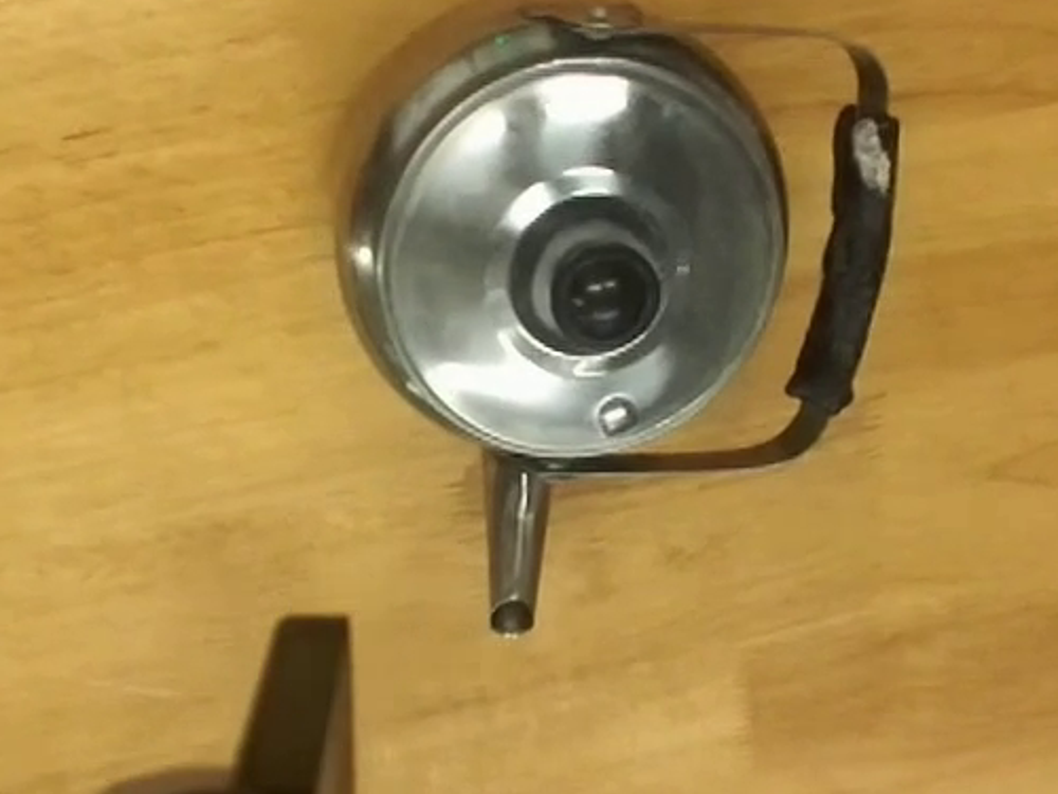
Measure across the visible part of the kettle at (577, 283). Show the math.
Physical span: about 13.6 cm
Opposite edges: (384, 372), (898, 137)
Apparent span = sqrt((898 - 384)^2 + (372 - 137)^2) = 565 px
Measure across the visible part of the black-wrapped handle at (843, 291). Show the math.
Physical span: about 7.7 cm
Opposite edges: (821, 415), (876, 111)
Apparent span = sqrt((876 - 821)^2 + (415 - 111)^2) = 309 px
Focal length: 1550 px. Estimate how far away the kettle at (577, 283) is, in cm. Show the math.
Distance from the camera = focal length * physical span / apparent span = 1550 * 13.6 / 565 = 37.3 cm
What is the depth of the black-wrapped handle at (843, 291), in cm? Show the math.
Distance from the camera = focal length * physical span / apparent span = 1550 * 7.7 / 309 = 38.6 cm
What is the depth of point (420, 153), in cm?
34.3
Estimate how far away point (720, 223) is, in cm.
36.0
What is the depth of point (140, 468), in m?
0.449
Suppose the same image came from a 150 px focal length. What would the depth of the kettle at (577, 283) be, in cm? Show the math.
Distance from the camera = focal length * physical span / apparent span = 150 * 13.6 / 565 = 3.6 cm
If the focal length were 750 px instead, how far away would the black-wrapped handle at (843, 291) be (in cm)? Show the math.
Distance from the camera = focal length * physical span / apparent span = 750 * 7.7 / 309 = 18.7 cm
